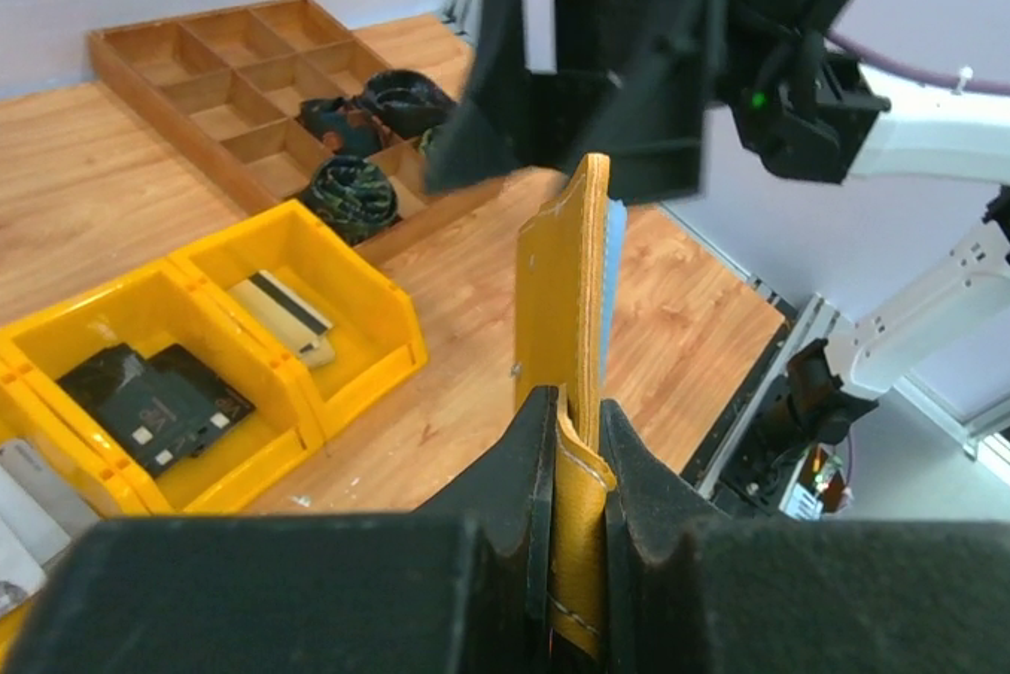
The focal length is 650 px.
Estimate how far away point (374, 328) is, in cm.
58.2
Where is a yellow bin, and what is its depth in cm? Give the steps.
Location: (140, 312)
Opposite edges: (83, 295), (270, 485)
Apparent size = √((270 - 83)² + (485 - 295)²) = 267 px
Real size ≈ 18.3 cm
Distance = focal length · real size / apparent size = 650 · 18.3 / 267 = 44.6 cm
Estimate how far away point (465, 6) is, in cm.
102.9
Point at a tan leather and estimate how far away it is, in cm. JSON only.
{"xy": [562, 234], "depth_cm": 14.4}
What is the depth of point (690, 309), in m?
0.829
